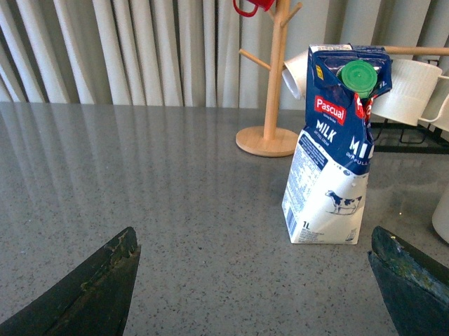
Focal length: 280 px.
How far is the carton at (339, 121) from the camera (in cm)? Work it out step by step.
Physical size ≈ 19.7 cm
Opposite edges: (319, 243), (353, 46)
Size in pixels = √((353 - 319)² + (243 - 46)²) = 200 px
Distance = focal length × physical size / size in pixels = 280 × 19.7 / 200 = 27.6 cm
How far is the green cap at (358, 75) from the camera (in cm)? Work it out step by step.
Physical size ≈ 3.0 cm
Opposite edges: (345, 65), (373, 87)
Size in pixels = √((373 - 345)² + (87 - 65)²) = 36 px
Distance = focal length × physical size / size in pixels = 280 × 3.0 / 36 = 23.3 cm
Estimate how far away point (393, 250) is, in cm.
8.5
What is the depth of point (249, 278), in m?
0.263
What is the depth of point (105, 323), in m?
0.078
